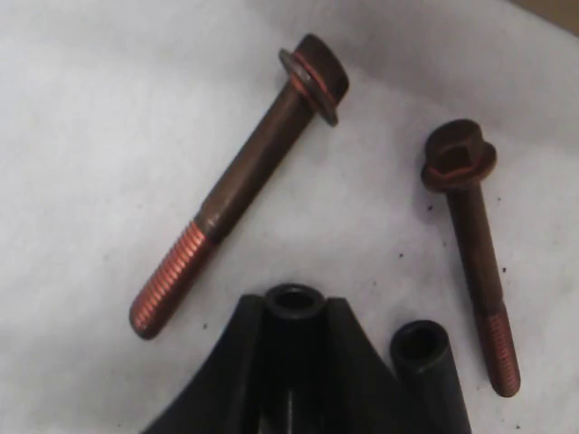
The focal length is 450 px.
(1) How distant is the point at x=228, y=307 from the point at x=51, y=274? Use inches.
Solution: 1.7 inches
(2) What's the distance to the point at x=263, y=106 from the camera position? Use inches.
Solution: 4.3 inches
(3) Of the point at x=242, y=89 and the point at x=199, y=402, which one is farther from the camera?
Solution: the point at x=242, y=89
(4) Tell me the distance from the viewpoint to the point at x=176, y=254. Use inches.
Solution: 4.2 inches
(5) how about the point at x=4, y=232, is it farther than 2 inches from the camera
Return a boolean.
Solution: true
